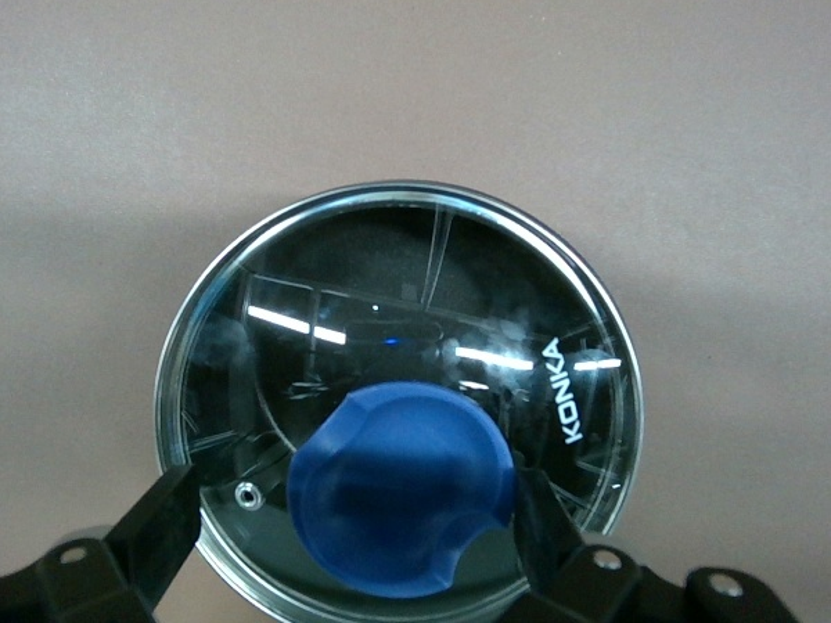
> Looking at this wrist-camera photo, should the end effector go up or down to be pointed right at the blue knob at 402,489?
up
> From the wrist camera view, is the blue knob at 402,489 on the gripper's left side? (yes/no)
no
> The blue knob at 402,489 is how far from the camera?
14.1 cm
